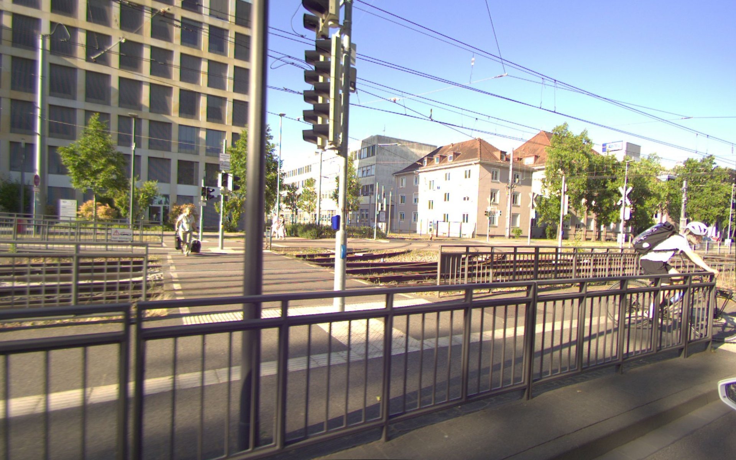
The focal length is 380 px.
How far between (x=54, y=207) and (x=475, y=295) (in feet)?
132

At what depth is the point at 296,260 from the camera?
12.5 m

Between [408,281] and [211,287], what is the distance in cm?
508

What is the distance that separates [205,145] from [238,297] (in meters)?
41.2

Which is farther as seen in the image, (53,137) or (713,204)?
(713,204)

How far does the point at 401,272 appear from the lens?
10.6 metres

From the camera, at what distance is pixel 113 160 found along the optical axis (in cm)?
2401

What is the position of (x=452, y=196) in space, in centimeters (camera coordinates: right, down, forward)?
(1185, -504, 5502)

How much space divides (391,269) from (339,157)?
25.0 ft

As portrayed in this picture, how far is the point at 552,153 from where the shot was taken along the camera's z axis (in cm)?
5089

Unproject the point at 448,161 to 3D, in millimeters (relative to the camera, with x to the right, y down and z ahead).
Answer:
(11461, -10206, 55944)

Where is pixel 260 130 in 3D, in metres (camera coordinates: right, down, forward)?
(-0.66, -0.59, 2.27)

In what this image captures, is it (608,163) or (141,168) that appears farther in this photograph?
(608,163)

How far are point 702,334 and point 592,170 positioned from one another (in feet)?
205

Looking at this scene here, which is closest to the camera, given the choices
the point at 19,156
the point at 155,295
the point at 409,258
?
the point at 155,295

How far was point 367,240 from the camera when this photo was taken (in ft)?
89.4

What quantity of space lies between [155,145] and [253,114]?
45.1 meters

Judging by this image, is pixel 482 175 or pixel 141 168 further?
pixel 482 175

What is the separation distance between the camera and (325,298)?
258 inches

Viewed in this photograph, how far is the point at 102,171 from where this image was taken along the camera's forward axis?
22.8 metres

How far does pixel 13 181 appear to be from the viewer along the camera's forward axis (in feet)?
114

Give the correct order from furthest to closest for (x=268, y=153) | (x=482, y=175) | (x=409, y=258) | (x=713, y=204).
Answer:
(x=713, y=204) > (x=482, y=175) > (x=268, y=153) > (x=409, y=258)

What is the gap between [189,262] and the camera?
10.8 metres
